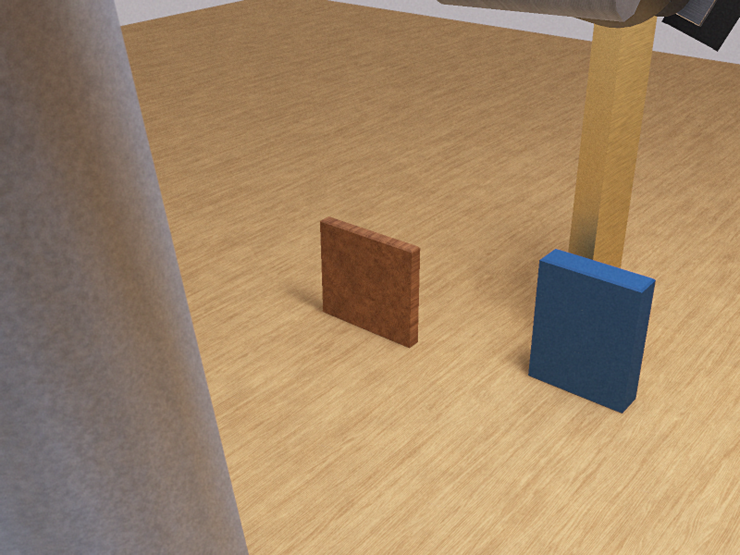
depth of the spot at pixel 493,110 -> 361.0 cm
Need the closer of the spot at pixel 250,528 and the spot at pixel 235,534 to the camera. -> the spot at pixel 235,534
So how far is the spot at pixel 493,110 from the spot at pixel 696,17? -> 318.9 cm
